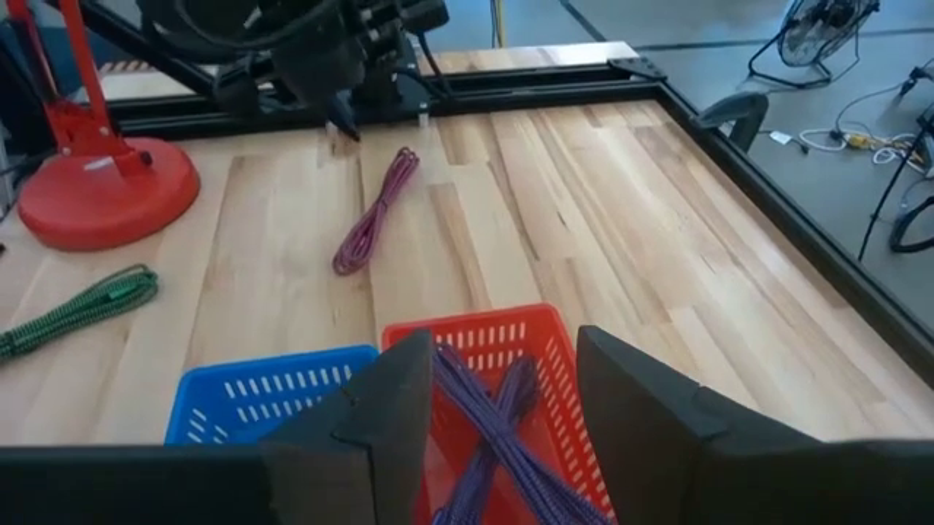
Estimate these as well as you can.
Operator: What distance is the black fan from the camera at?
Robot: Approximately 2426 mm.
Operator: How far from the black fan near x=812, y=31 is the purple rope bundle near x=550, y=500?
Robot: ~3119 mm
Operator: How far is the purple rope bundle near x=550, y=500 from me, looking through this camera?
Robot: Roughly 228 mm.
